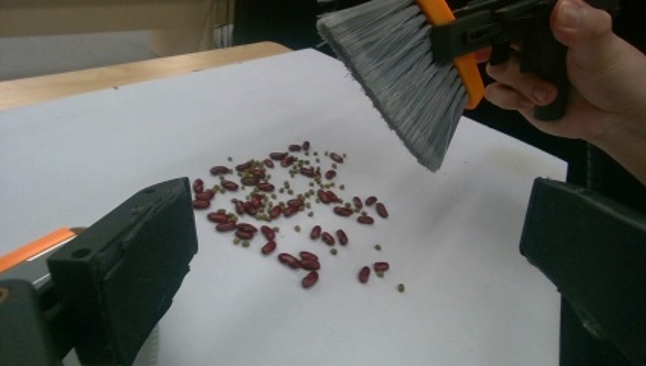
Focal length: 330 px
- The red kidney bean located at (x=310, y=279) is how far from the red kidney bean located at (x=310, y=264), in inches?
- Looks like 0.5 inches.
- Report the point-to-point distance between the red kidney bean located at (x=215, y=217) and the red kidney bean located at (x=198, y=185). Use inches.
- Estimated: 1.6 inches.
